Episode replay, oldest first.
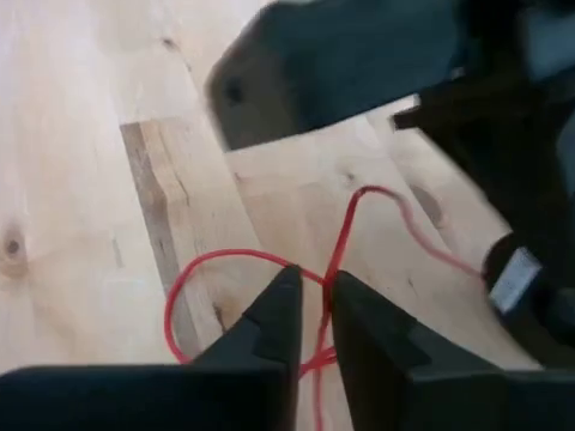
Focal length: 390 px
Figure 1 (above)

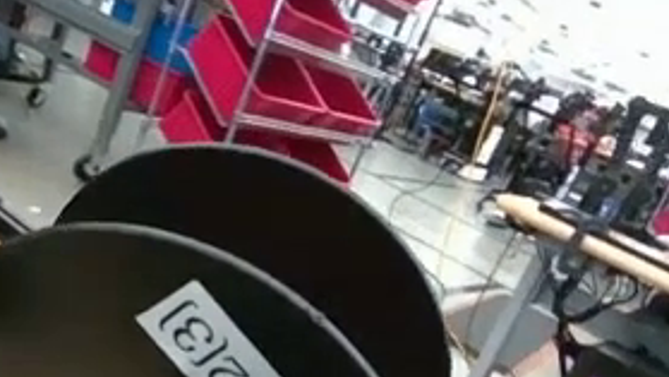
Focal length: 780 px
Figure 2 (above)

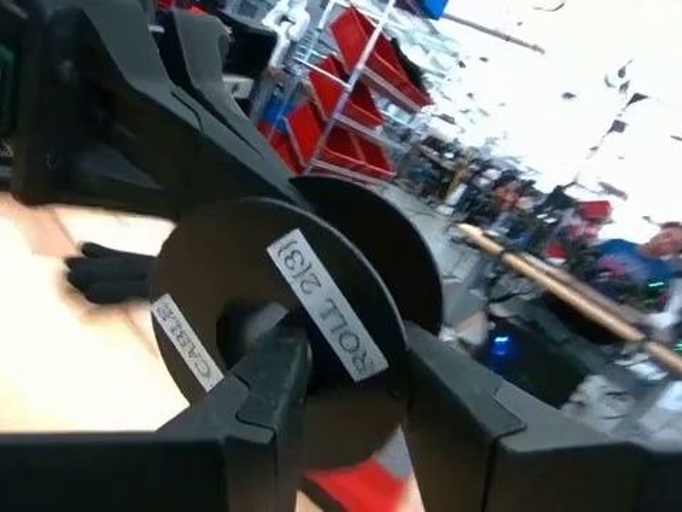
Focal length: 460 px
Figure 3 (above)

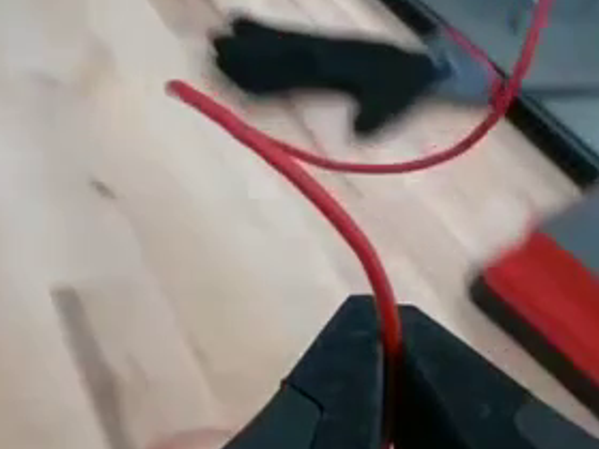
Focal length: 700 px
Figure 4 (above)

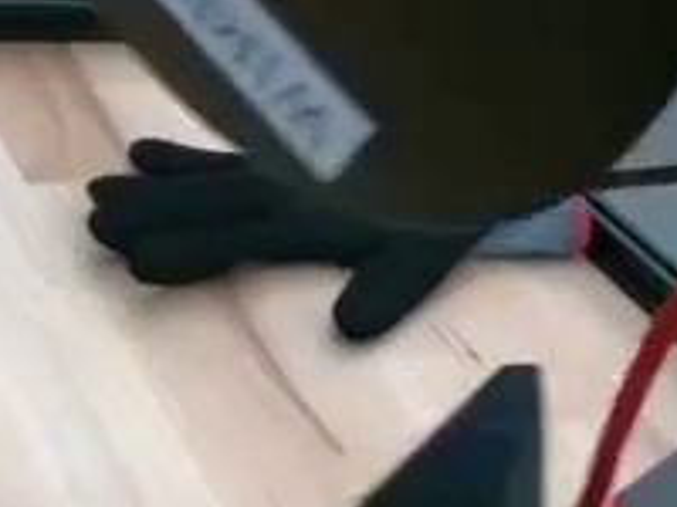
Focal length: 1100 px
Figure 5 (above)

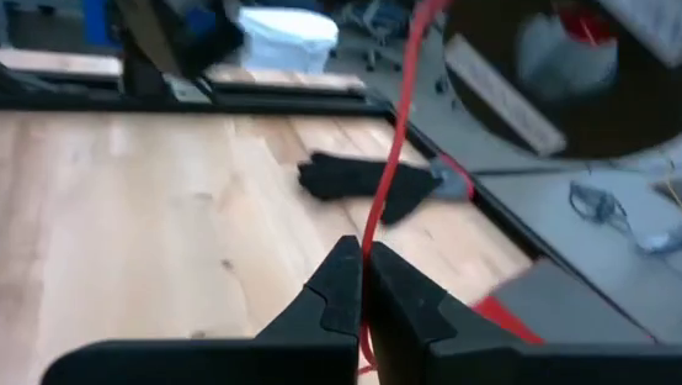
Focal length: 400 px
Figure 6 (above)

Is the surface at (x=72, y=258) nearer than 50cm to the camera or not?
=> yes
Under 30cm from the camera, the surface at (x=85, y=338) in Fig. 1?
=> yes
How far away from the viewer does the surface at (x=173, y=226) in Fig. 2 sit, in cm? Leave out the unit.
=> 11.0
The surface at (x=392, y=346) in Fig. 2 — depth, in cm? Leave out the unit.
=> 10.6
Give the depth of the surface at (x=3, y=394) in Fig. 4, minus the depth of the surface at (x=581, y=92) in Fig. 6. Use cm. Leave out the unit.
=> 14.0
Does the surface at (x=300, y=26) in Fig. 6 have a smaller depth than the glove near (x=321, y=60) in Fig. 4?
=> no
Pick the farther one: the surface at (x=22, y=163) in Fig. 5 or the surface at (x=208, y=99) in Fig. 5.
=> surface at (x=22, y=163) in Fig. 5
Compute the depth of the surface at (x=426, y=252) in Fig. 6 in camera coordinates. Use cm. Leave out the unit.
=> 41.0
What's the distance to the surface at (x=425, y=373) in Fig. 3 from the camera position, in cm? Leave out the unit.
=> 8.3
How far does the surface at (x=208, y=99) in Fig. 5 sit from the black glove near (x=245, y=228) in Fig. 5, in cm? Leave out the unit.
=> 35.7
